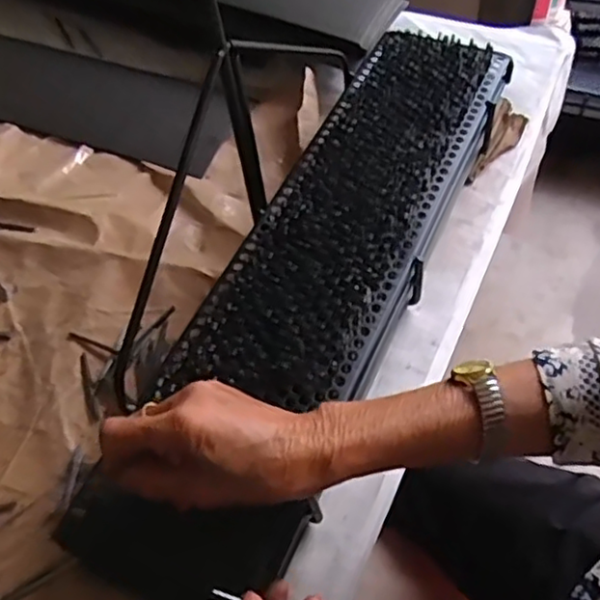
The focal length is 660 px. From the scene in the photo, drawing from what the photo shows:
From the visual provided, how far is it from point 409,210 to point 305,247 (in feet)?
0.327

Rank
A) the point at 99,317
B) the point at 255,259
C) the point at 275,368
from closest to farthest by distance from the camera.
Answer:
the point at 275,368 < the point at 255,259 < the point at 99,317

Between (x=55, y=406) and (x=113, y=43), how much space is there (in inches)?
21.14

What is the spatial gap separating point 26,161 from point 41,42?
0.796 feet

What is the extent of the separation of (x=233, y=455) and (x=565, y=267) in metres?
1.182

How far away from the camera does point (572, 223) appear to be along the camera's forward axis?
1410 mm

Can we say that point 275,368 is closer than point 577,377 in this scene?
No

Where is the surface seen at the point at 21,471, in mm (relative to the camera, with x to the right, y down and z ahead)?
(-221, 136, 530)

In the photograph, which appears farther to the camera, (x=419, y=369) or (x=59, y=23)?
(x=59, y=23)

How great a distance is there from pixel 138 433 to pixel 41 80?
0.651 metres

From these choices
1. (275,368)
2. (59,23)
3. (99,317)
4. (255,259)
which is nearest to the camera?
(275,368)

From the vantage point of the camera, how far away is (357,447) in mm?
382

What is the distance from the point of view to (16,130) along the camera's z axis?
0.776 m

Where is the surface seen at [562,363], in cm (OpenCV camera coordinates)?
(16.2, 3.9, 39.7)

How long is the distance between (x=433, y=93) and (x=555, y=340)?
0.805 m

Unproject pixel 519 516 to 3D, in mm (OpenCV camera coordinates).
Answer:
(184, 181, 540)

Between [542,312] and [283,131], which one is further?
[542,312]

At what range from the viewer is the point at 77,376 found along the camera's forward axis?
57.2 centimetres

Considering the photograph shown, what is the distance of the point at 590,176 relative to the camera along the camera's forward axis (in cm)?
150.5

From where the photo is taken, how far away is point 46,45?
2.883 feet

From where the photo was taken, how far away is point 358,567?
1.570 feet

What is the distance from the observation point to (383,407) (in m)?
0.407

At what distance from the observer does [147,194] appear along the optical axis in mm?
704
